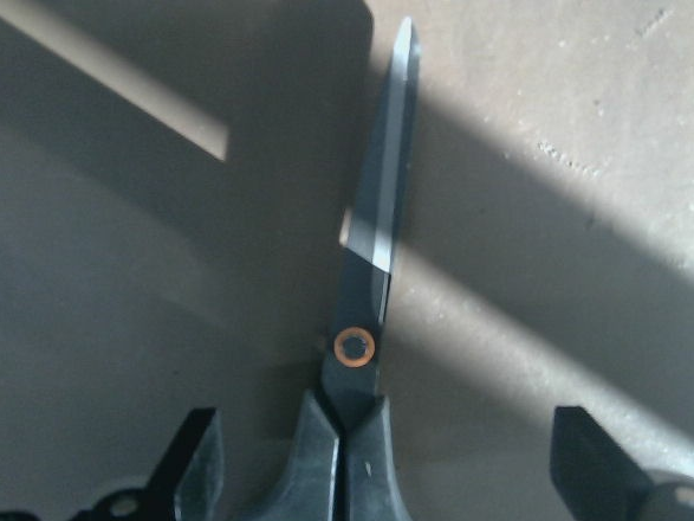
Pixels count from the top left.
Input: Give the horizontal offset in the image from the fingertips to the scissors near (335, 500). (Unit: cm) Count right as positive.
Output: -1.4
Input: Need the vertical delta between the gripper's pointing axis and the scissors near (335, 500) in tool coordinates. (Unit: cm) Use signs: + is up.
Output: -1.6
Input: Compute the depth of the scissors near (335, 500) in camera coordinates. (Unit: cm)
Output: 14.6
